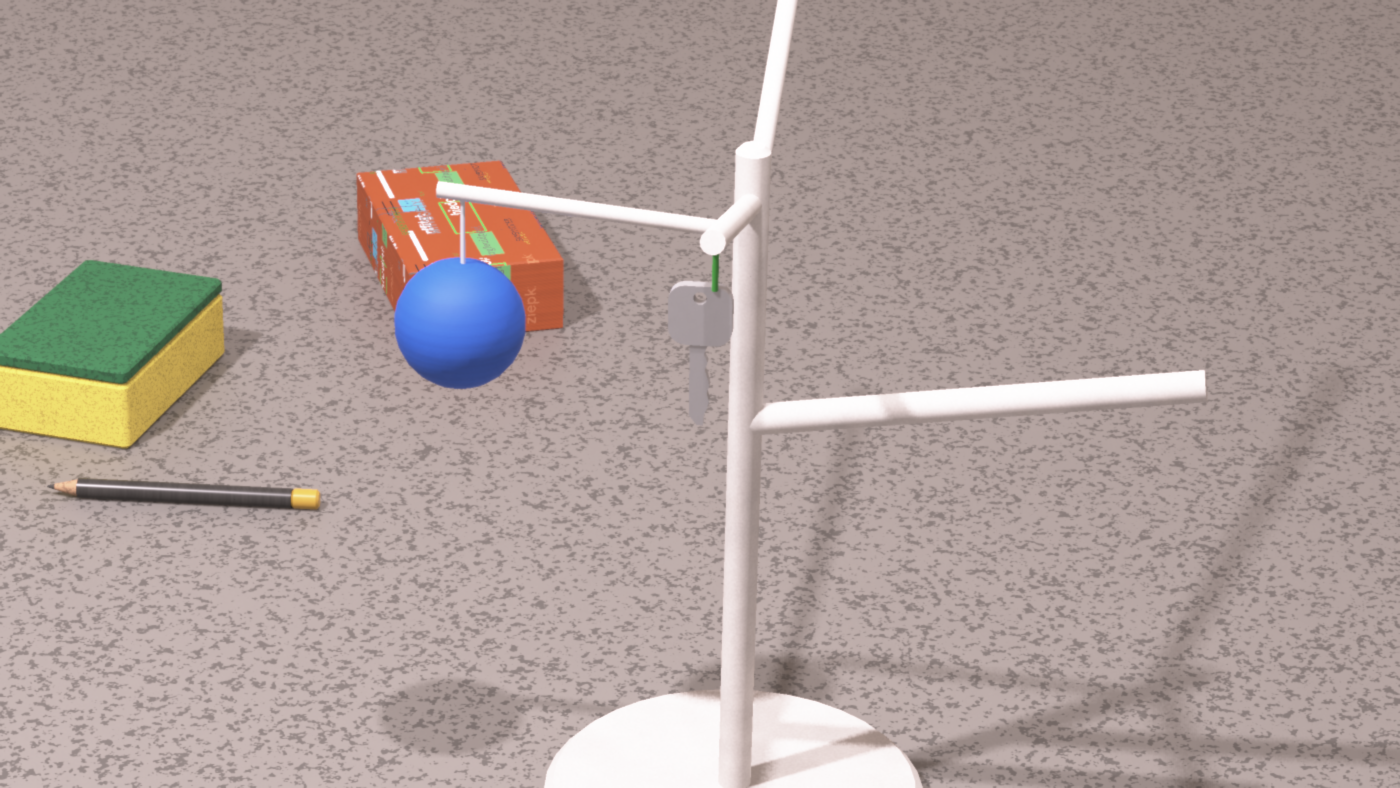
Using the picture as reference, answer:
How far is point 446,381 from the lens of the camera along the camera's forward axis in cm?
114.8

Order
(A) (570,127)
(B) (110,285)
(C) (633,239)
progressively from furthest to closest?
(A) (570,127) > (C) (633,239) > (B) (110,285)

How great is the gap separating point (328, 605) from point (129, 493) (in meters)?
0.118

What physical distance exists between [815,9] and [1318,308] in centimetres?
44.8

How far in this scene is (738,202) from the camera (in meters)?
1.096

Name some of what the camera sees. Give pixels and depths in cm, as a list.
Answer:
- key (700, 333): 105.1 cm
- box (431, 234): 158.6 cm

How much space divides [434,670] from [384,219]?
347 millimetres

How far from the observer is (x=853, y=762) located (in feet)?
4.035

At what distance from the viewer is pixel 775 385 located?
1.533 metres

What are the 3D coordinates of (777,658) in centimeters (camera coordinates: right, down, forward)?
(2.9, 9.8, 132.1)

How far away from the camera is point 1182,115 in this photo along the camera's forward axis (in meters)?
1.835

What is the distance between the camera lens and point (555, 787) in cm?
121.1

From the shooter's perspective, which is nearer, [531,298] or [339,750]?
[339,750]

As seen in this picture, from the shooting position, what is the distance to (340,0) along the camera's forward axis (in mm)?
1965

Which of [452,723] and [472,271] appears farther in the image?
[452,723]

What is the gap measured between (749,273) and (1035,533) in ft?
1.063

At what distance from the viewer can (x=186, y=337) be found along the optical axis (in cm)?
150.4

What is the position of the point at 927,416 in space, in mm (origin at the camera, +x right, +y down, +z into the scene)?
(73, 7, 1142)
